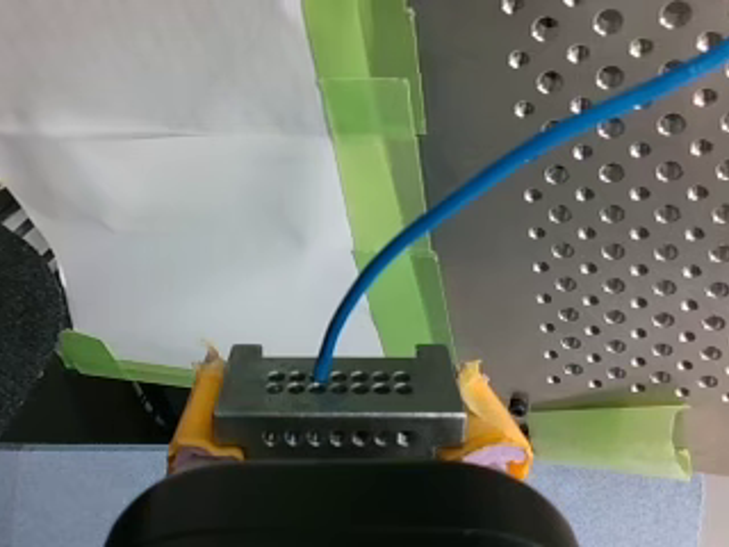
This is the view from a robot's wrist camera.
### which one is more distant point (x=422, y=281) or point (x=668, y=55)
point (x=422, y=281)

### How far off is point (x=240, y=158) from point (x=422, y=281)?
10.9 centimeters

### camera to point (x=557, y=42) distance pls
24.4 centimeters

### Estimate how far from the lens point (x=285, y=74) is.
28.9 centimeters

